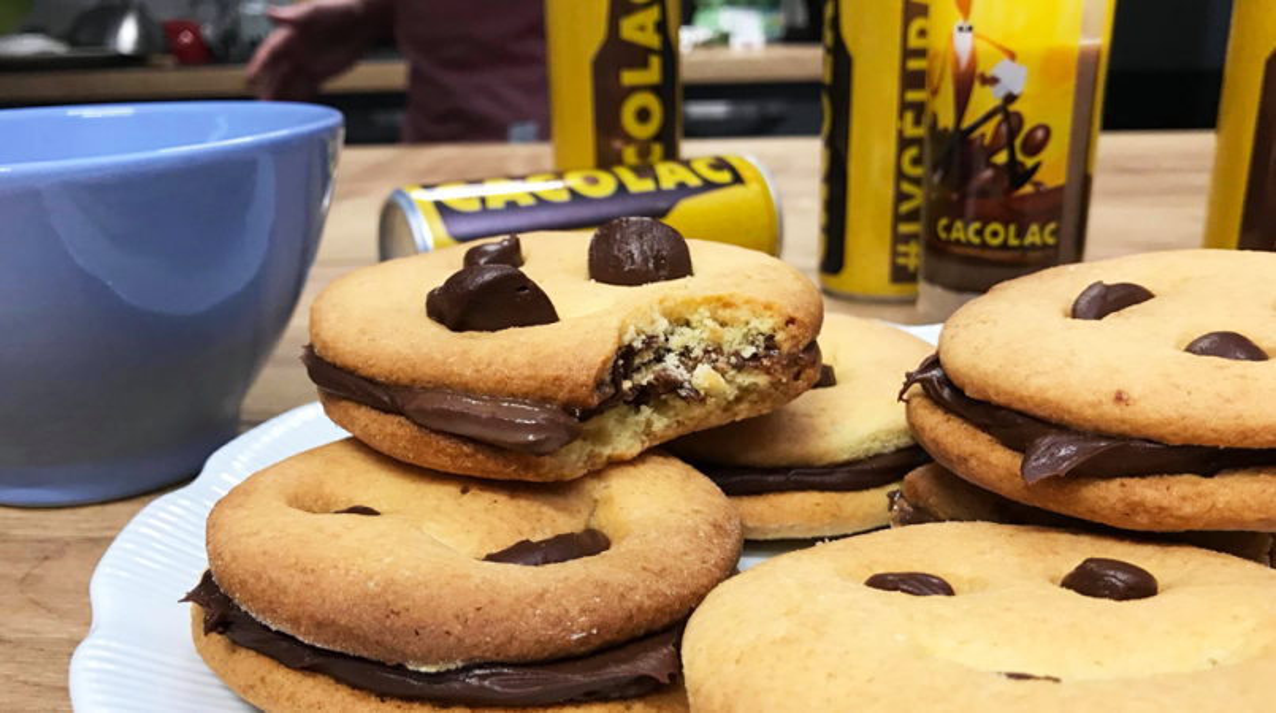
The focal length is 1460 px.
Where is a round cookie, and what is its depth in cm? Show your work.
Position in the image: (446, 550)
Edges: (208, 550), (736, 560)
Size in the image = √((736 − 208)² + (560 − 550)²) = 528 px
True size ≈ 7.9 cm
Depth = focal length × true size ÷ size in the image = 1460 × 7.9 ÷ 528 = 21.8 cm
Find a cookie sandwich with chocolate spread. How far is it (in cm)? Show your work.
Position in the image: (561, 347)
Edges: (309, 371), (818, 324)
Size in the image = √((818 − 309)² + (371 − 324)²) = 511 px
True size ≈ 8.7 cm
Depth = focal length × true size ÷ size in the image = 1460 × 8.7 ÷ 511 = 24.9 cm
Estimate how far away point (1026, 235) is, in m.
0.324
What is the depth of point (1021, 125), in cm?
32.0
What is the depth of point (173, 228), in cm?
26.8
